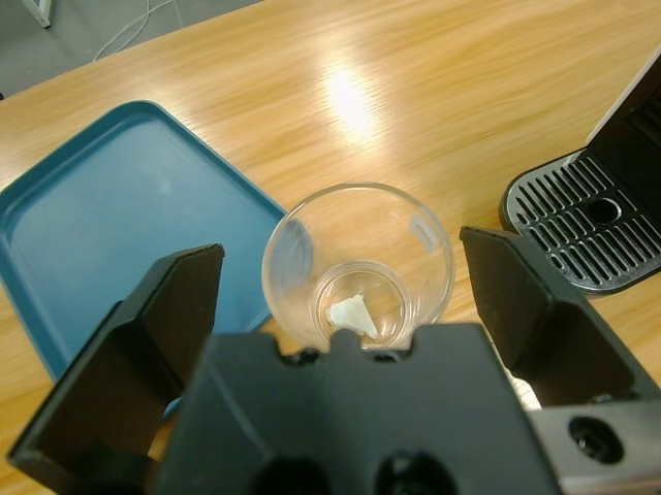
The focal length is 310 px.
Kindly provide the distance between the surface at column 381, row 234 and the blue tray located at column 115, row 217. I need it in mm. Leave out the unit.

199

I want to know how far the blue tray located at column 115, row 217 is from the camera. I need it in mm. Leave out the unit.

230

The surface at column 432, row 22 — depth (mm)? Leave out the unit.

293

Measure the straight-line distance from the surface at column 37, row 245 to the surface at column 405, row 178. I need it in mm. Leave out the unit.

280

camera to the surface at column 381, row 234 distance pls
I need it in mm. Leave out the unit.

209

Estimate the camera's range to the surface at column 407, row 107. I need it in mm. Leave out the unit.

253

